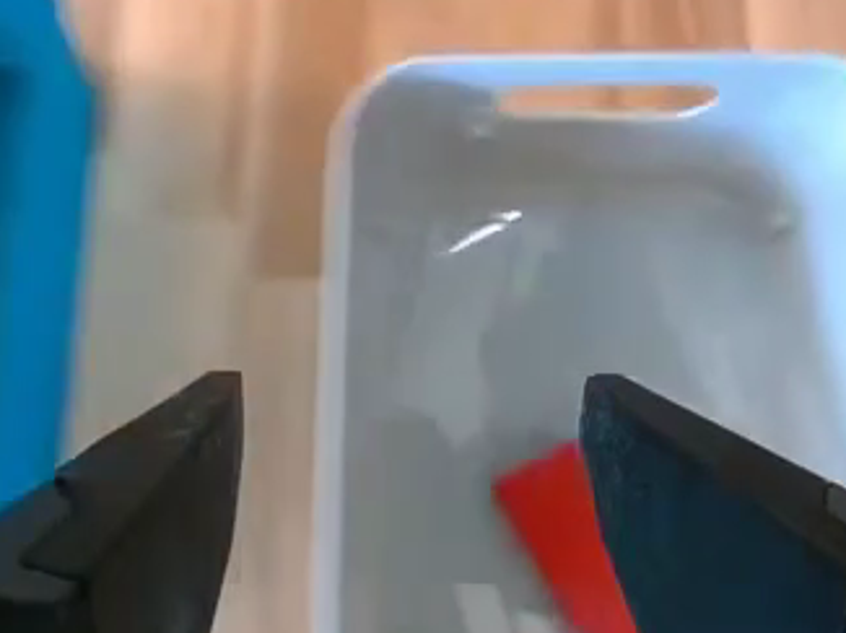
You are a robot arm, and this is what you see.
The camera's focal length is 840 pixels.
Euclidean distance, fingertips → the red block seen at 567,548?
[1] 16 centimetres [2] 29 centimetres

1

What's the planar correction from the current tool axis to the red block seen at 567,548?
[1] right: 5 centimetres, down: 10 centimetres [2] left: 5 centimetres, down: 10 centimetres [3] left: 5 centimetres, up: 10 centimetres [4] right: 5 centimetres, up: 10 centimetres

1

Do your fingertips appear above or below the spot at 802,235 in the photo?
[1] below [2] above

1

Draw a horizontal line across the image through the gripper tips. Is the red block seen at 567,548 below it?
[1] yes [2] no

1

